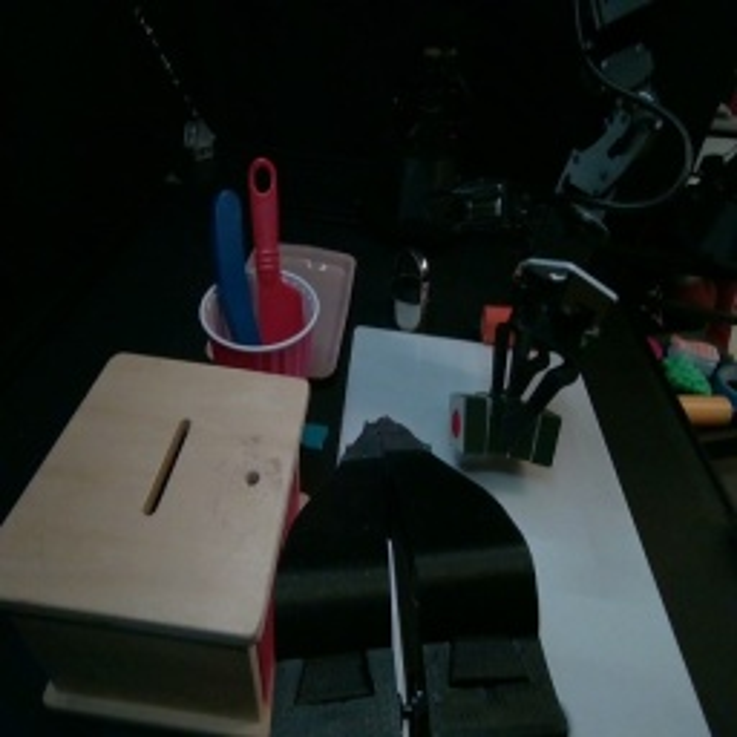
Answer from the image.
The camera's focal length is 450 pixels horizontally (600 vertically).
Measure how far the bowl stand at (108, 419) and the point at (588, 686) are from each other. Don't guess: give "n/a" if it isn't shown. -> n/a
Is a blue knife visible? Reply YES or NO. -> YES
